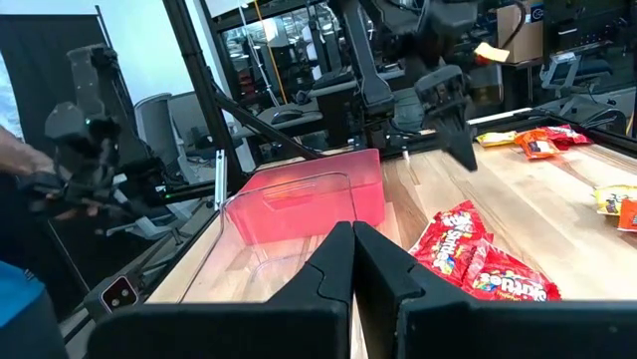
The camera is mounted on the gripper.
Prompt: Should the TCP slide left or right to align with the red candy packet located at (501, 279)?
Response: right

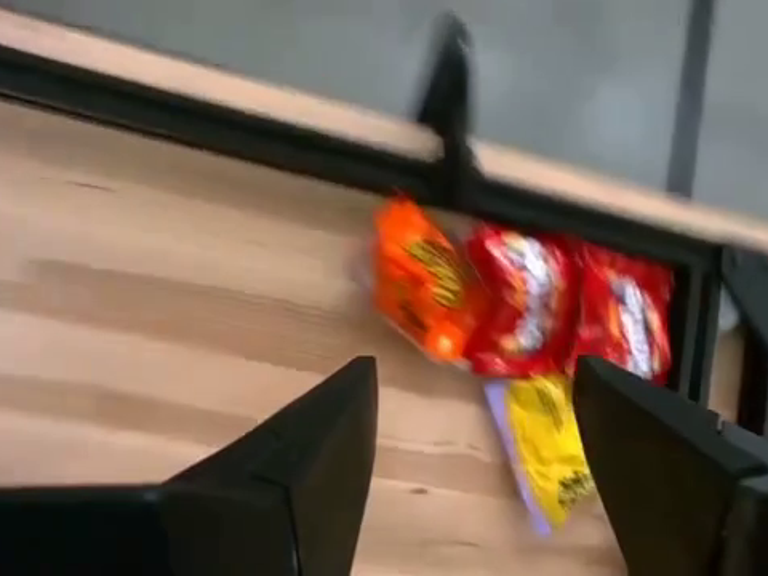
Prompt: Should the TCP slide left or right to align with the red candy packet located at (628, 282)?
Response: right

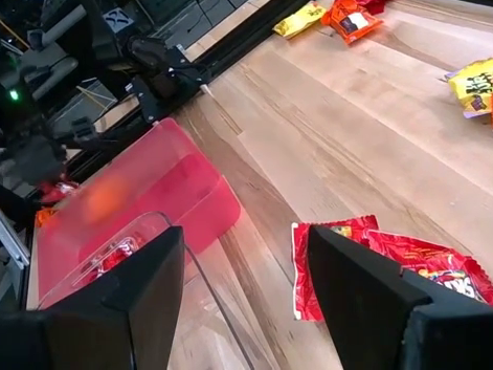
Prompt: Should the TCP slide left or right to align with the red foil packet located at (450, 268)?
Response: right

